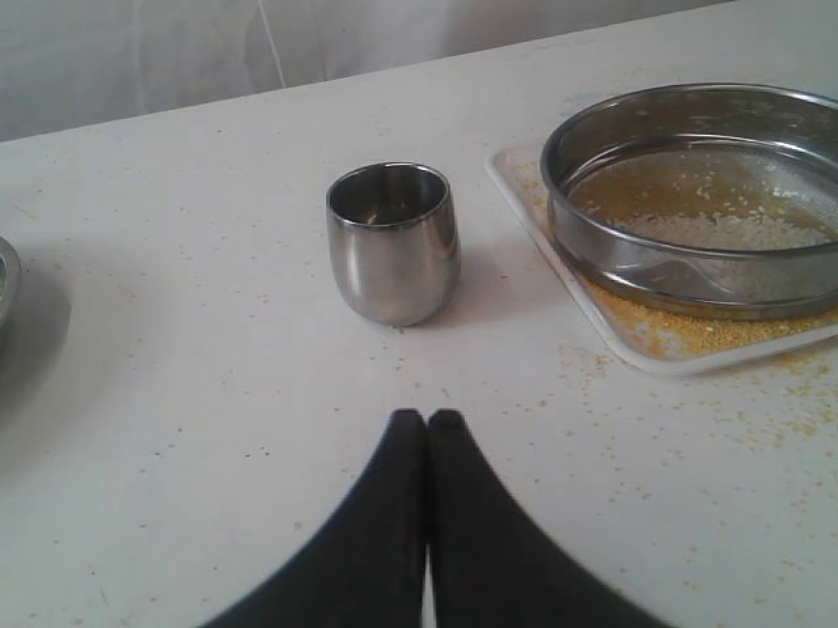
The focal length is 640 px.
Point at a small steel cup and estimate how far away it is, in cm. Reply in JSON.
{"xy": [390, 241], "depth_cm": 32.1}
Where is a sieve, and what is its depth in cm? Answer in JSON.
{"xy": [701, 196], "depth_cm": 44.1}
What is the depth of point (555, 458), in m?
0.29
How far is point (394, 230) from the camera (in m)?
0.32
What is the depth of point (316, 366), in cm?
35.0
